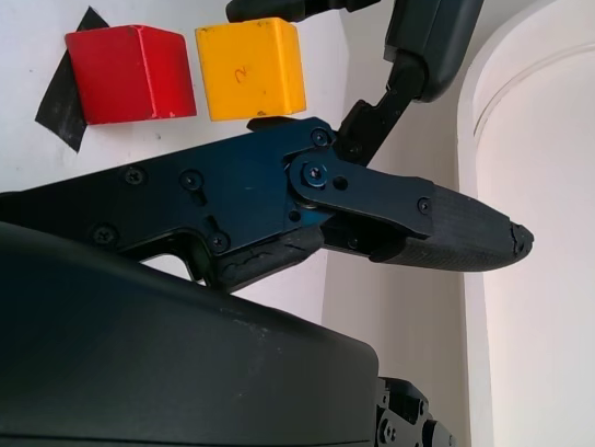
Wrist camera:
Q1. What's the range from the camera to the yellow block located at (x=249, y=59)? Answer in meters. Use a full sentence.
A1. The distance between the lens and the yellow block located at (x=249, y=59) is 0.232 m.

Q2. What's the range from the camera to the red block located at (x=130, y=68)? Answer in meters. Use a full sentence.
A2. The distance between the lens and the red block located at (x=130, y=68) is 0.235 m.

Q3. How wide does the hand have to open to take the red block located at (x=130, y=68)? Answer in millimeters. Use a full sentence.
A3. The span of the red block located at (x=130, y=68) from edge to edge is 63 mm.

